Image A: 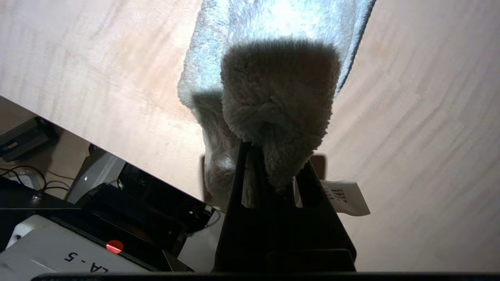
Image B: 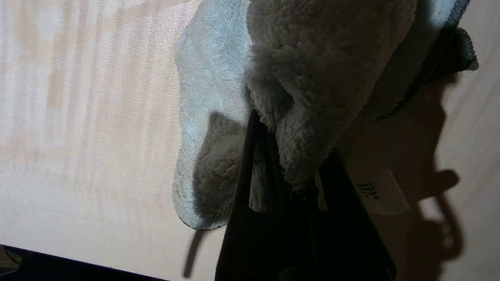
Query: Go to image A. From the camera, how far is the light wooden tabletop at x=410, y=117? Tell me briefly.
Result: 250mm.
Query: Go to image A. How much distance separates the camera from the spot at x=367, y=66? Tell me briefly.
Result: The depth is 239mm.
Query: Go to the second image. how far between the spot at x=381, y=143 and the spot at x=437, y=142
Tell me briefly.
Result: Approximately 32mm.
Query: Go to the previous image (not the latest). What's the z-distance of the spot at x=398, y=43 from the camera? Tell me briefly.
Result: The camera is 235mm from the spot at x=398, y=43.
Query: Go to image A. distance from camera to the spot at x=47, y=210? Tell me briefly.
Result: Roughly 321mm.
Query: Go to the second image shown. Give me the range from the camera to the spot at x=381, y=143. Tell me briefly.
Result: It's roughly 188mm from the lens.
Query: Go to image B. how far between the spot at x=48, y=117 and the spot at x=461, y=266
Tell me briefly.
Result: Around 293mm, point to point.
